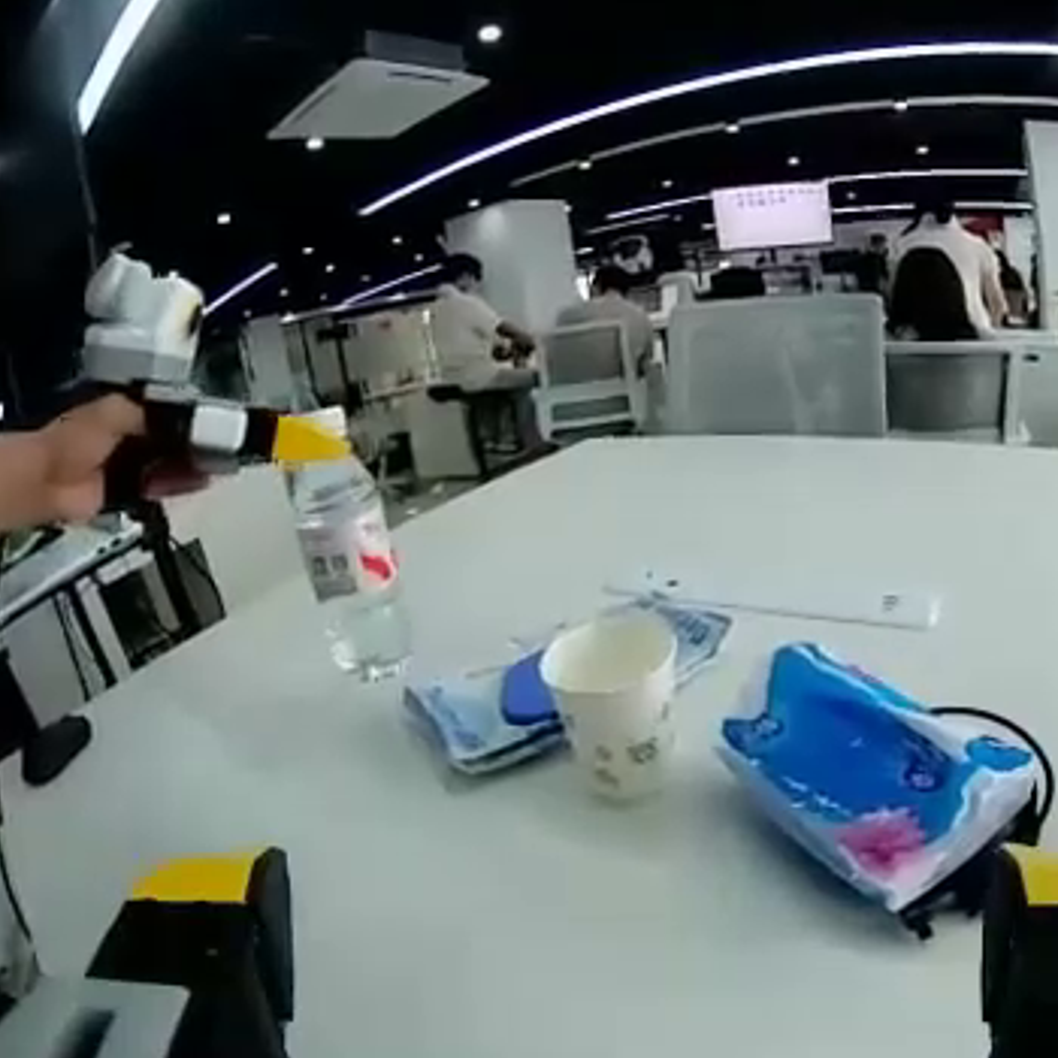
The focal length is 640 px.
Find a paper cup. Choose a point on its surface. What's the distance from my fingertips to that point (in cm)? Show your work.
Where the fingertips would meet: at (671, 833), depth ≈ 12.8 cm
Paper cup: at (612, 666), depth ≈ 36.1 cm
Forward = object depth − fingertip depth = 36.1 − 12.8 = 23.3 cm
Right of the fingertips ≈ -1.5 cm
Down from the fingertips ≈ -0.2 cm
Straight-line distance = √(forward² + right² + down²) = √(23.3² + (-1.5)² + (-0.2)²) = 23.3 cm
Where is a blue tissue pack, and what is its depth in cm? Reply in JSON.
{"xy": [893, 790], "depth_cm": 25.1}
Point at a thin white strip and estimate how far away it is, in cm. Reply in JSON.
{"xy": [860, 55], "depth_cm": 276.2}
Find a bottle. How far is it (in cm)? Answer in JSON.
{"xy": [337, 500], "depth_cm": 36.0}
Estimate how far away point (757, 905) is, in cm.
26.8
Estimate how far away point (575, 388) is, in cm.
298.5
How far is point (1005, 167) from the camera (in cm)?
414.7
